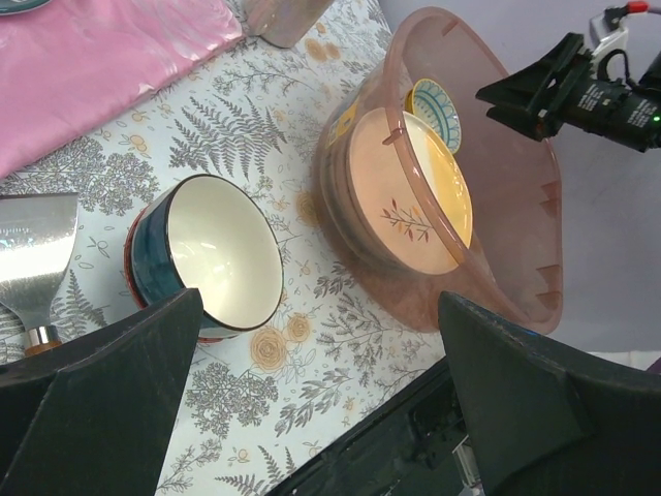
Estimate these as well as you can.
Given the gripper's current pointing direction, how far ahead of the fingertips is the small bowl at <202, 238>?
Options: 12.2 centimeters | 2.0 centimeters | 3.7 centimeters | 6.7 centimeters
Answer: 12.2 centimeters
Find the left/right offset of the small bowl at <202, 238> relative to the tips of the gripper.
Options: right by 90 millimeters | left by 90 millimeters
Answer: left by 90 millimeters
